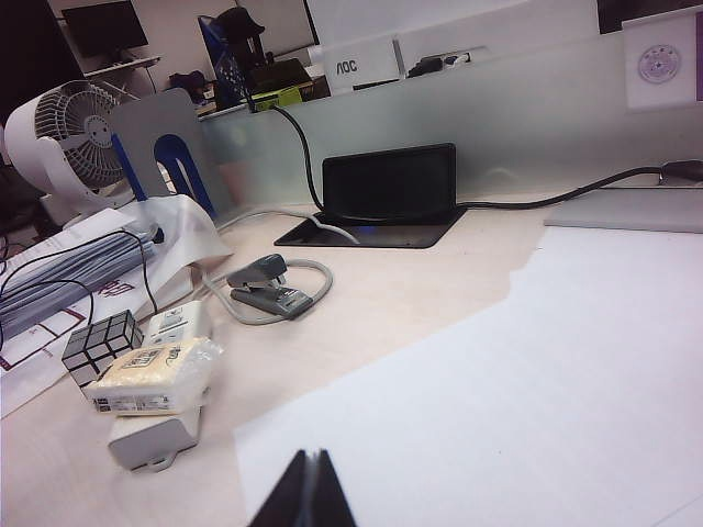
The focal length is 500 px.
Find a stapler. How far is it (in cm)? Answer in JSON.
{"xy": [257, 284], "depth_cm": 53.9}
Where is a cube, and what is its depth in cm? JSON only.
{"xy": [96, 345], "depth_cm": 45.4}
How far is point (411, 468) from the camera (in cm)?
30.2
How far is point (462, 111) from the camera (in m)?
0.62
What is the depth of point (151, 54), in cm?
372.9
